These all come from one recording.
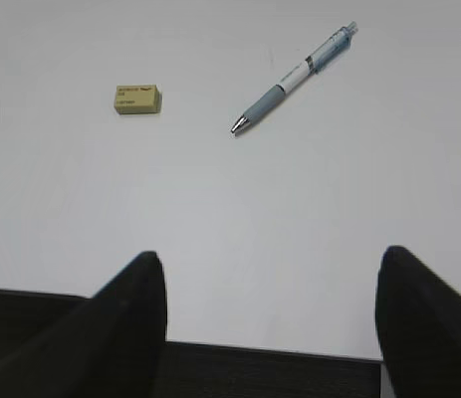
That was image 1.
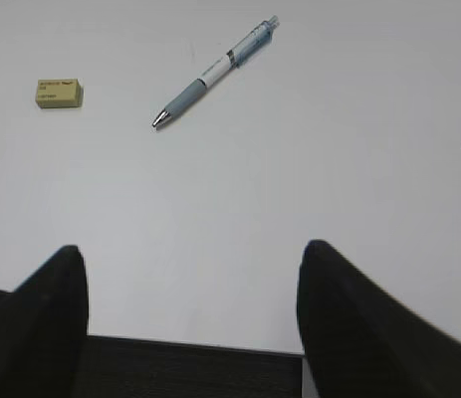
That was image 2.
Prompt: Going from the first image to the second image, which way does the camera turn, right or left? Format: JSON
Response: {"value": "right"}

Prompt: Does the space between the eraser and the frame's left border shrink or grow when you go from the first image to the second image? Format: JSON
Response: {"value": "shrink"}

